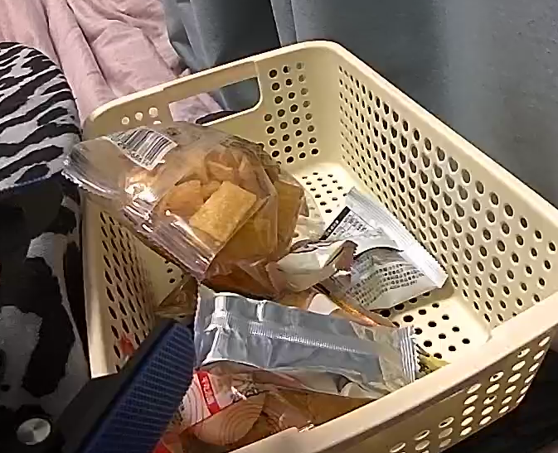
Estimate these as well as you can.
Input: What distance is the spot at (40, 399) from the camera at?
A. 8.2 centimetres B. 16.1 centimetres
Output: B
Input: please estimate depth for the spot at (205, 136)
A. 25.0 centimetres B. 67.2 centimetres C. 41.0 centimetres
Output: A
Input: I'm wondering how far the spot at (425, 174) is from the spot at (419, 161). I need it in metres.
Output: 0.009 metres
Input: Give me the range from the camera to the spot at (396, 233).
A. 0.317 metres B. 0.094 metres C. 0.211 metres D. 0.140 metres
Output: A
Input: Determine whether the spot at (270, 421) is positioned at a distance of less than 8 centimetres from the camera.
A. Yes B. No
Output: B
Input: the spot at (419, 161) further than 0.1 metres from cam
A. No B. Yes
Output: B
